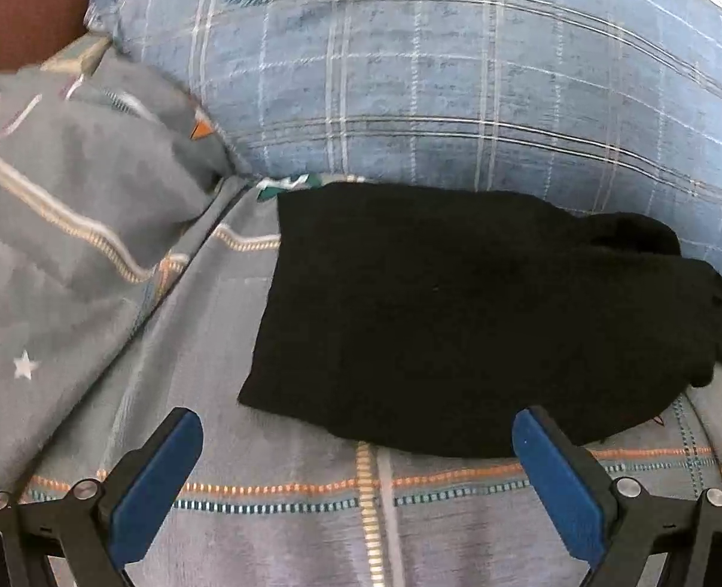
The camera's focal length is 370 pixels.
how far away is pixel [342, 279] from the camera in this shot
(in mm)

About 249mm.

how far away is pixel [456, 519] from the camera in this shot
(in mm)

About 142mm.

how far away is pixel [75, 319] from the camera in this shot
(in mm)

About 179mm.

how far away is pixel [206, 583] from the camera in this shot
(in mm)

About 115mm.

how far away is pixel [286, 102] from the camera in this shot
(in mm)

About 341mm.

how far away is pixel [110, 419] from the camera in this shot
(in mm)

About 165mm.

